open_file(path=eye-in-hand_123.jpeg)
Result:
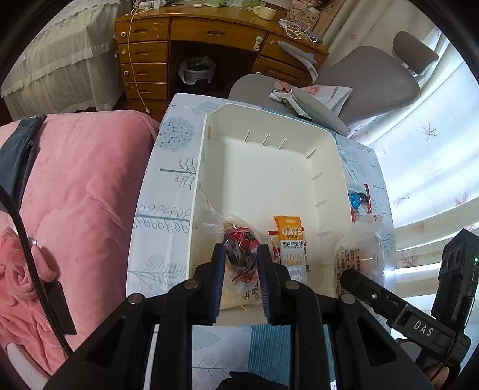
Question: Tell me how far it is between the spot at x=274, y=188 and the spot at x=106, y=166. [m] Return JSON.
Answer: {"estimate_m": 0.430}

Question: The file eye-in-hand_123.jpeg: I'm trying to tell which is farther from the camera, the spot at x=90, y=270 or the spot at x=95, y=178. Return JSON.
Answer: {"estimate": "spot at x=95, y=178"}

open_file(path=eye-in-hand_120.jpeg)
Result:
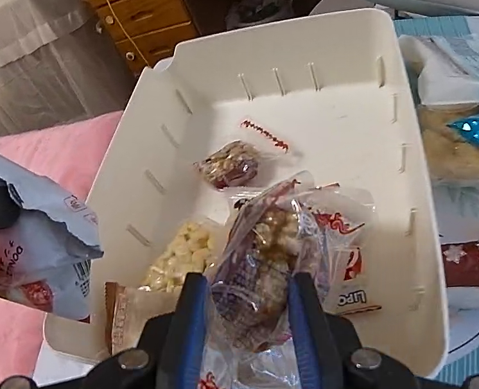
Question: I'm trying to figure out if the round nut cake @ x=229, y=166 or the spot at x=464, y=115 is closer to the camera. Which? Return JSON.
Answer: {"estimate": "spot at x=464, y=115"}

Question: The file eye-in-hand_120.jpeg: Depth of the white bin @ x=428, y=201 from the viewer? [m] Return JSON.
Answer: {"estimate_m": 0.198}

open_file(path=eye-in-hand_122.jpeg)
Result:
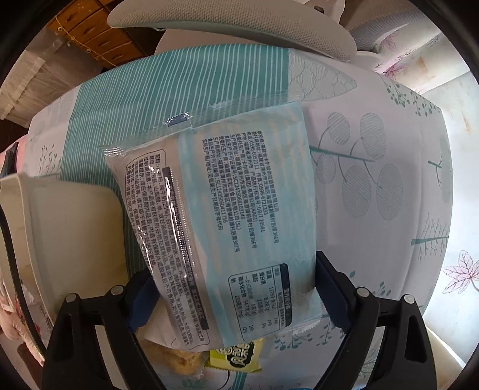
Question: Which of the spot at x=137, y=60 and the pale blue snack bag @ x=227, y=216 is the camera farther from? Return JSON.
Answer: {"estimate": "spot at x=137, y=60"}

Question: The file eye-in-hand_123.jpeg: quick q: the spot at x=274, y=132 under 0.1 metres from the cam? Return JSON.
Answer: {"estimate": false}

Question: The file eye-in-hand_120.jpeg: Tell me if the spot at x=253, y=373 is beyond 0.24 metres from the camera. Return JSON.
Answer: {"estimate": false}

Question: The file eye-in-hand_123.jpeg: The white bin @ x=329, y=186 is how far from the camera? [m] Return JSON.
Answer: {"estimate_m": 0.323}

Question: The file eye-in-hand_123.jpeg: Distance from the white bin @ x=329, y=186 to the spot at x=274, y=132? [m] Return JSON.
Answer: {"estimate_m": 0.148}

